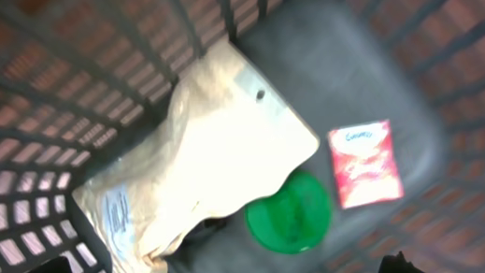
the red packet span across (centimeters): 5.3
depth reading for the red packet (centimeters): 27.5
